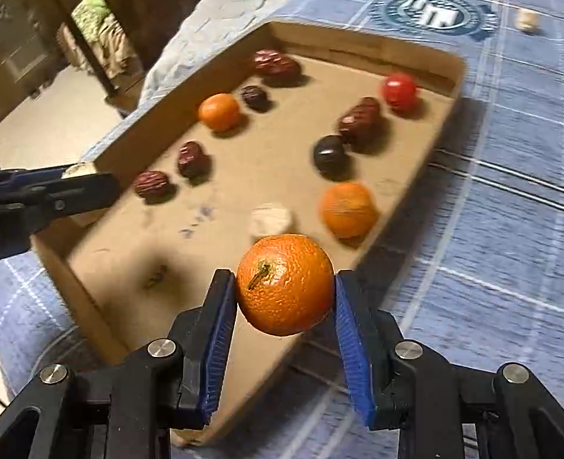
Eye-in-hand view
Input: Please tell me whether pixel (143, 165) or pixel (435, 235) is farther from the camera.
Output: pixel (143, 165)
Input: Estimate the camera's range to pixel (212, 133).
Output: around 28.4 centimeters
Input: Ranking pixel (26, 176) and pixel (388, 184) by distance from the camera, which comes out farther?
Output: pixel (388, 184)
